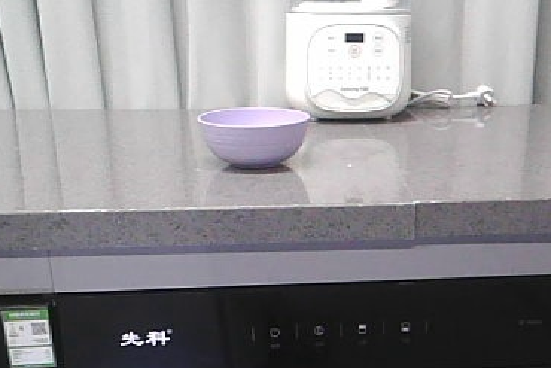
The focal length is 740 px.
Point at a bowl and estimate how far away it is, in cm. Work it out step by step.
Location: (252, 139)
Edges: (204, 137), (303, 137)
Apparent size = 303 - 204 = 99 px
True size: about 11.4 cm
Distance = focal length * true size / apparent size = 740 * 11.4 / 99 = 85.2 cm
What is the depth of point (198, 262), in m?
0.759
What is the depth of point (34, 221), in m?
0.720
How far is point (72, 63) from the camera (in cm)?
128.8
